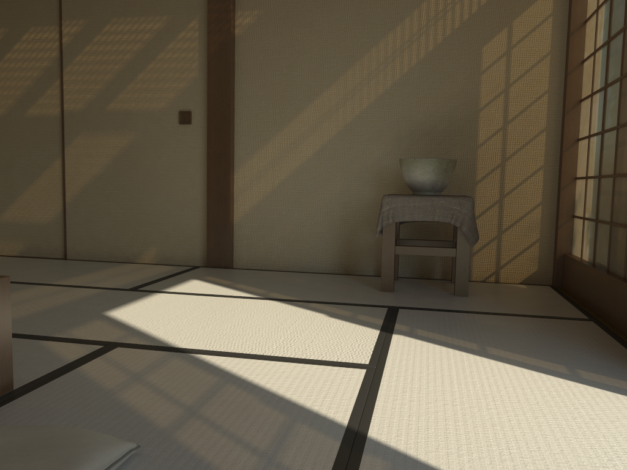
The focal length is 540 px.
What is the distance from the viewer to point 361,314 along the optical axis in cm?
271

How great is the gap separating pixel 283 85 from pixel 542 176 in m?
1.94

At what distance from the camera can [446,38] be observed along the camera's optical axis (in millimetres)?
3741

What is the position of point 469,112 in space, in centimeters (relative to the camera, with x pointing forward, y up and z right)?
(375, 84, 108)

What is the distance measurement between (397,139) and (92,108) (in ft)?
8.00

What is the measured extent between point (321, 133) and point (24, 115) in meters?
2.52

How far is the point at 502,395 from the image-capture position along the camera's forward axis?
1687mm

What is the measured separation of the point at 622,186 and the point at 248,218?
8.19 feet

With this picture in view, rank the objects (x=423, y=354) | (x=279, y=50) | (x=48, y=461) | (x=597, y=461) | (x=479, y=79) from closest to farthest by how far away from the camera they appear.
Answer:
(x=48, y=461) → (x=597, y=461) → (x=423, y=354) → (x=479, y=79) → (x=279, y=50)

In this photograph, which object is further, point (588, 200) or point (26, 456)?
point (588, 200)

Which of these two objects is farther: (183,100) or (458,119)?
(183,100)

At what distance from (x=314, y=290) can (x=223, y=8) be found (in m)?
2.21

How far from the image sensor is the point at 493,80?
370cm

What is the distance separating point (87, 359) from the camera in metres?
1.94

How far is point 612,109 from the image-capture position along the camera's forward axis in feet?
9.53

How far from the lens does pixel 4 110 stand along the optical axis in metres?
4.55

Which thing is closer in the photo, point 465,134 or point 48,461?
point 48,461

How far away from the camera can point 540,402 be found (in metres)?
1.63

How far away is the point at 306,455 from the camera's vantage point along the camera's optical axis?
1286mm

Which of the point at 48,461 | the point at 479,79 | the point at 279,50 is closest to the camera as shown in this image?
the point at 48,461

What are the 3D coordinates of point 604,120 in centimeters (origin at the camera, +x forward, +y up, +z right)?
(303, 64, 163)

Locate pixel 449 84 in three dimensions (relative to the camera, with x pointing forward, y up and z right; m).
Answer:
(3.76, 1.05, 0.94)

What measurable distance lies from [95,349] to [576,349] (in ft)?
6.23
